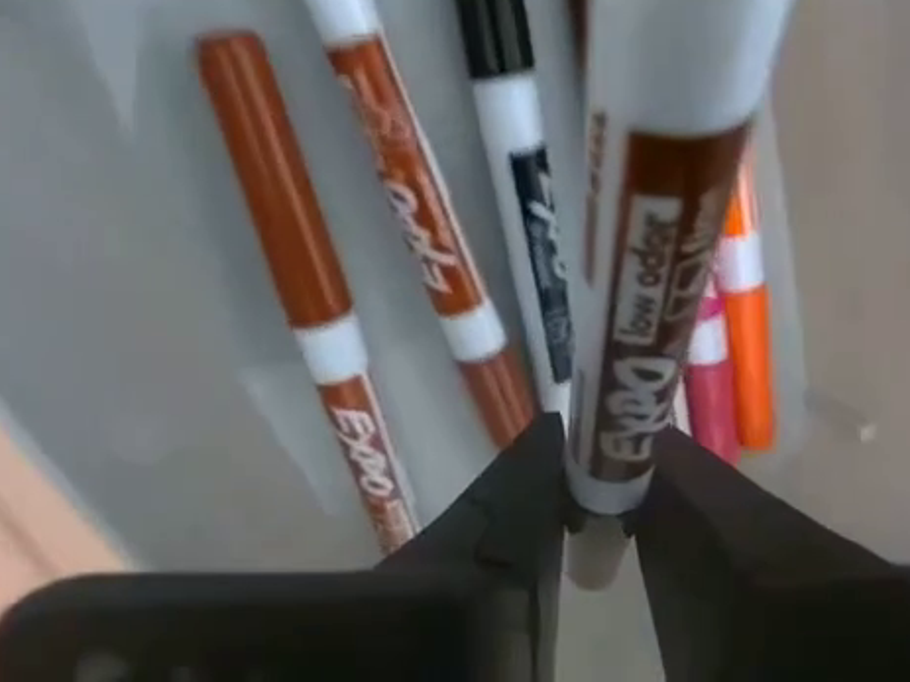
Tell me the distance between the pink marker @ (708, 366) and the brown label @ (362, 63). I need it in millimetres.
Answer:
96
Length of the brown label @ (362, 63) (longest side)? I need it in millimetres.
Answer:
47
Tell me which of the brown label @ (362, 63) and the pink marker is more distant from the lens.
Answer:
pink marker
